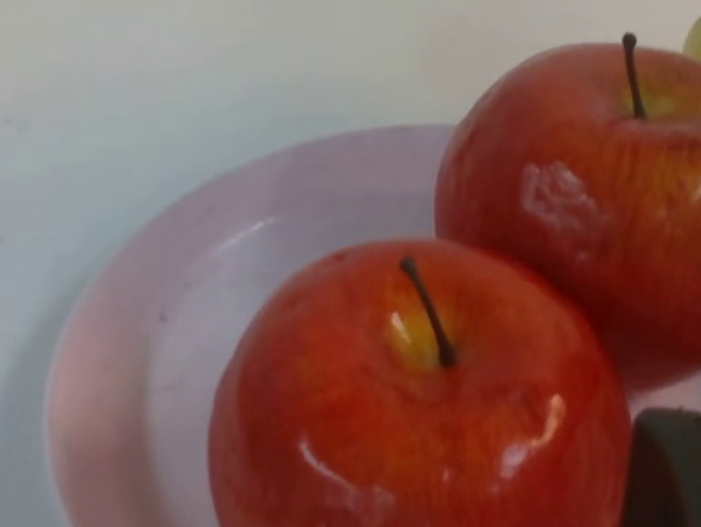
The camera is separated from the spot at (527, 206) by 234 millimeters.
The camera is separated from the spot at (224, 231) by 324 millimeters.
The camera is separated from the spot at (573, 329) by 205 millimeters.
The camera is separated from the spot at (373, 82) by 395 millimeters.
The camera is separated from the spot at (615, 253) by 226 millimeters.
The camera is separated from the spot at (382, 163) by 338 millimeters.
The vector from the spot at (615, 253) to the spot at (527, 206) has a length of 21 millimeters.
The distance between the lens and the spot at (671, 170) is 224 millimeters.
